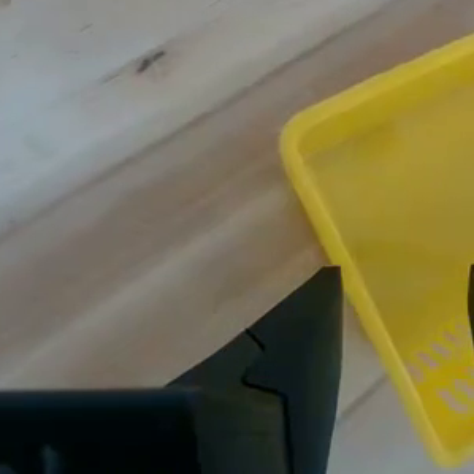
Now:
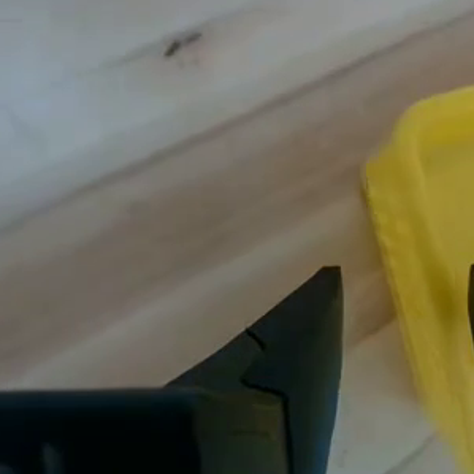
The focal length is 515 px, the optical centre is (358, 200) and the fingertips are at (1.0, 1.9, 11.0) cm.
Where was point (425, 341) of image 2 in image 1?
[363, 296]
